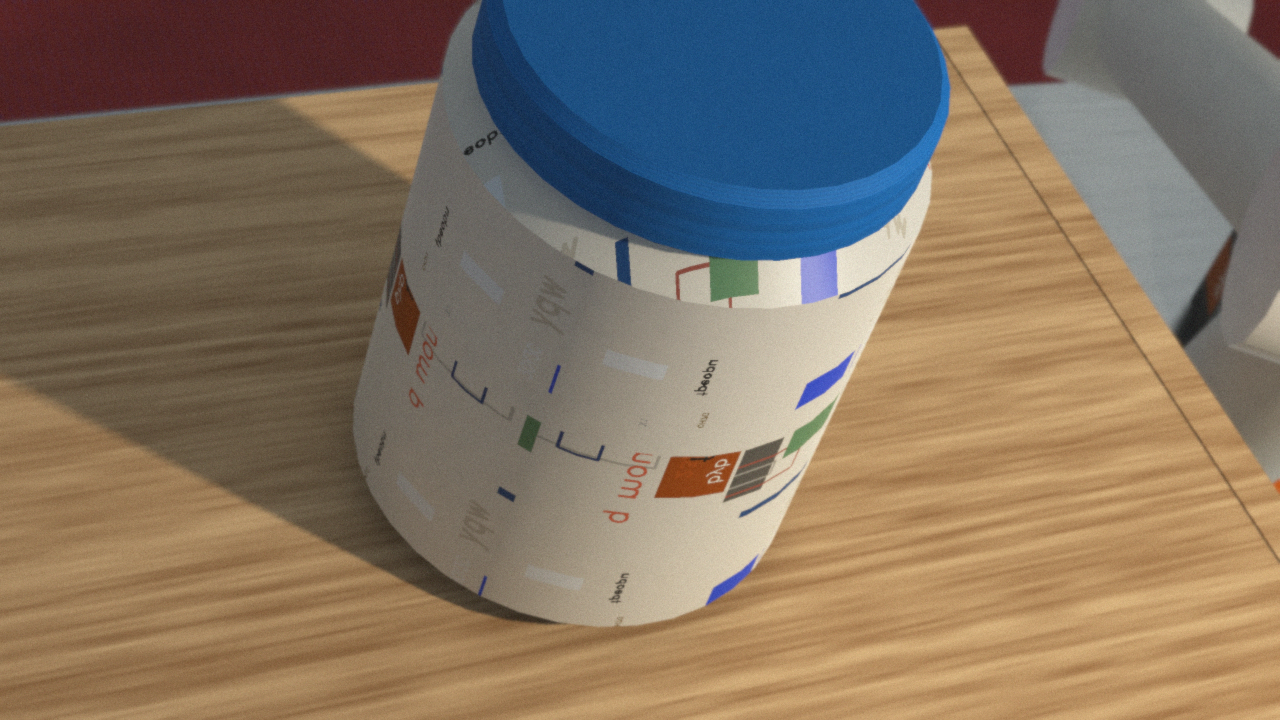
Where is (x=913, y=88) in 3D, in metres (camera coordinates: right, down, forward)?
(0.042, -0.042, 0.395)

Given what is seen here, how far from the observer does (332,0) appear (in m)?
2.206

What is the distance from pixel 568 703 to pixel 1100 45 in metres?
0.737

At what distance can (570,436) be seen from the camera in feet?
1.329

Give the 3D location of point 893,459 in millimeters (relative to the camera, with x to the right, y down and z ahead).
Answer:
(49, 19, 493)

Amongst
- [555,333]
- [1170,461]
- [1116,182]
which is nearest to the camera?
[555,333]

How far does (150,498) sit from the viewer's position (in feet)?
1.451

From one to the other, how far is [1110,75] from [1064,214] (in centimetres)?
57.4

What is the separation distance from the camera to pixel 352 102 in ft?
1.707

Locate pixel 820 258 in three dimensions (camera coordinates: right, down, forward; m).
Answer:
(0.027, -0.015, 0.387)

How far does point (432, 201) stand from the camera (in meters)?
0.403

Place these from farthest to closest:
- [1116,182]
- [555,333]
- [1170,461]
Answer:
[1116,182] → [1170,461] → [555,333]

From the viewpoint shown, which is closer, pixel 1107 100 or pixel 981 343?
pixel 981 343

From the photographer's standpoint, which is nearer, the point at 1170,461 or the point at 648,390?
the point at 648,390

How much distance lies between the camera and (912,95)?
39.3cm

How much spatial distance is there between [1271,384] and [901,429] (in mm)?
280

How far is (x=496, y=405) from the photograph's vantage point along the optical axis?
0.408 m

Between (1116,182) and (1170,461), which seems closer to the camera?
(1170,461)

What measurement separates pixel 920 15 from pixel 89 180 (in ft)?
0.561

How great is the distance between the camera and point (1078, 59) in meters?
1.127

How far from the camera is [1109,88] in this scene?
3.739 ft

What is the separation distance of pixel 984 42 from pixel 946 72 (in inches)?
79.93

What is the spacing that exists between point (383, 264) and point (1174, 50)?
54.9 centimetres
